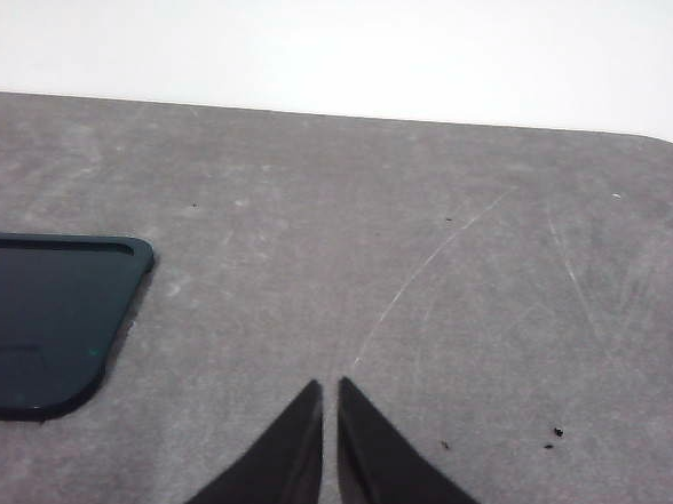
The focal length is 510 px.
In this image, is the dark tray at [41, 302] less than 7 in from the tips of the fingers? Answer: No.
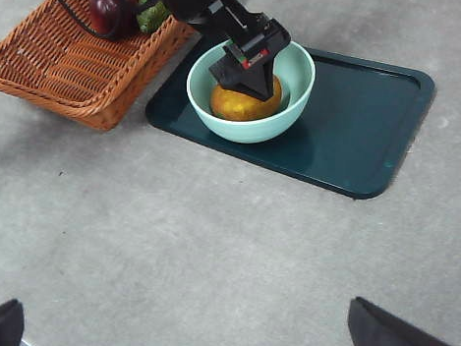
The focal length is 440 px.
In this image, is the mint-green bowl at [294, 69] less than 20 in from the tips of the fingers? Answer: Yes.
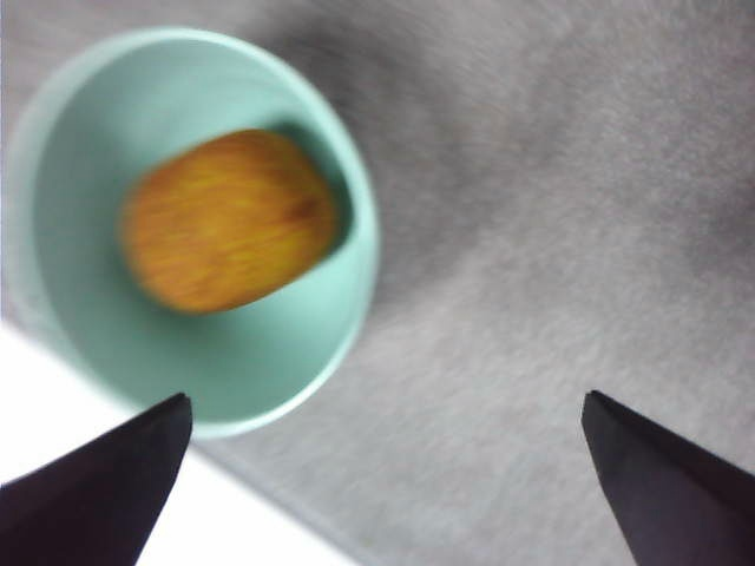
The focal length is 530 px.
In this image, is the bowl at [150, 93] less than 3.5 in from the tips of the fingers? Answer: No.
